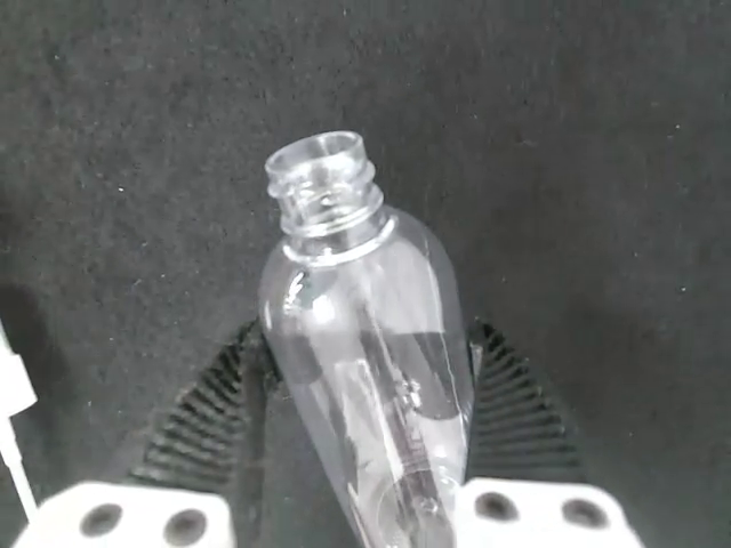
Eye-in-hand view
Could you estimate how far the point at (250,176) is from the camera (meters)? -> The distance from the camera to the point at (250,176) is 0.168 meters.
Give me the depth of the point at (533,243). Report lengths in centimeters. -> From the viewpoint of this photo, the point at (533,243) is 17.4 centimeters away.
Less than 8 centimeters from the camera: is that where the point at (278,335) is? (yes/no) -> no
